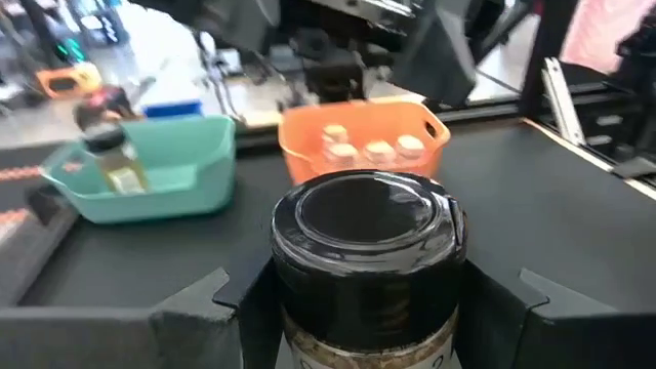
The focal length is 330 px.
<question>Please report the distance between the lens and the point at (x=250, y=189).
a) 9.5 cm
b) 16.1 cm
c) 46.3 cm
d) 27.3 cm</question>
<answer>c) 46.3 cm</answer>
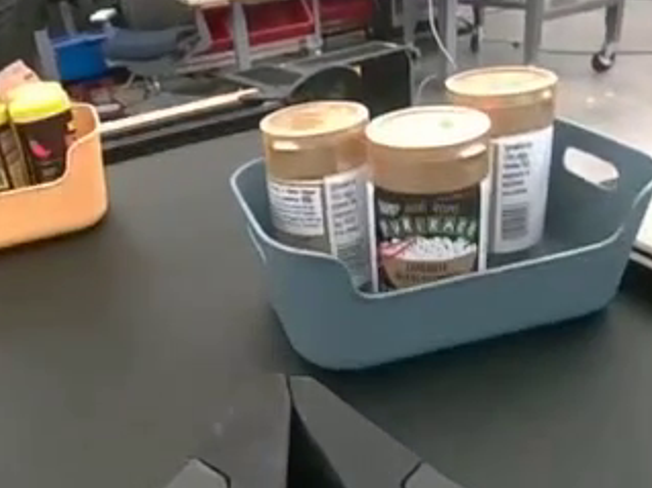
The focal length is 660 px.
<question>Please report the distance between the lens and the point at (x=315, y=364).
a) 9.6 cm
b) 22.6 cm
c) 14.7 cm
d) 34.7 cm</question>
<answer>d) 34.7 cm</answer>
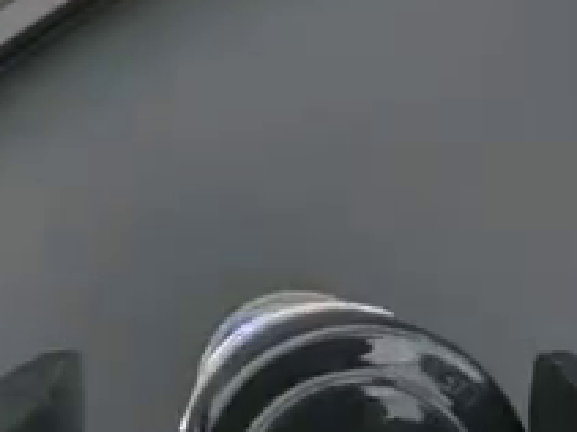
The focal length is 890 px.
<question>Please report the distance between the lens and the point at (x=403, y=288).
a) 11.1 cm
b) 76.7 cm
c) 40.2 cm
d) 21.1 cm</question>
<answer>d) 21.1 cm</answer>
